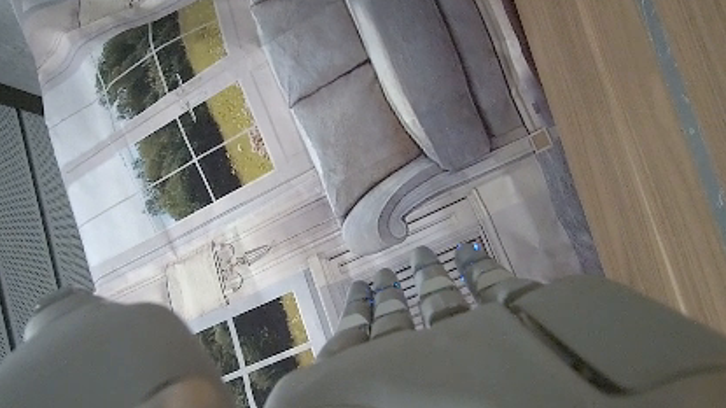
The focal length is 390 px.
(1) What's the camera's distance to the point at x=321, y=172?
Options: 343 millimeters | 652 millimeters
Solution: 652 millimeters
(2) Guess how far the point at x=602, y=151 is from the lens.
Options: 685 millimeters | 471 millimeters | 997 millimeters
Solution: 471 millimeters
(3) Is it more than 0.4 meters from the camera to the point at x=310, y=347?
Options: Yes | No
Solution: Yes
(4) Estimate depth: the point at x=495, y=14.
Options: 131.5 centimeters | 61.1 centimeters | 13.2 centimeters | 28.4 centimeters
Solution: 61.1 centimeters
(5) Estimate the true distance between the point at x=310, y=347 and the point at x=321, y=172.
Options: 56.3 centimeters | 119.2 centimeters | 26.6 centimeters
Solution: 26.6 centimeters
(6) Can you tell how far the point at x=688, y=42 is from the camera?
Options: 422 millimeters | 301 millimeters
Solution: 301 millimeters
